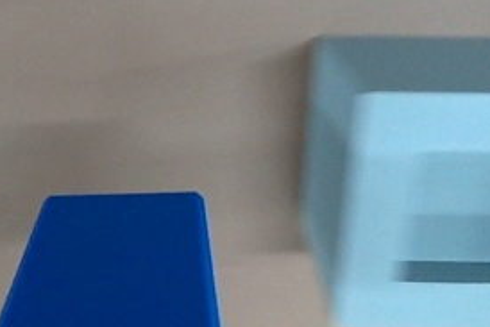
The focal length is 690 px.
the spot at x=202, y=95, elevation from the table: 0.0 centimeters
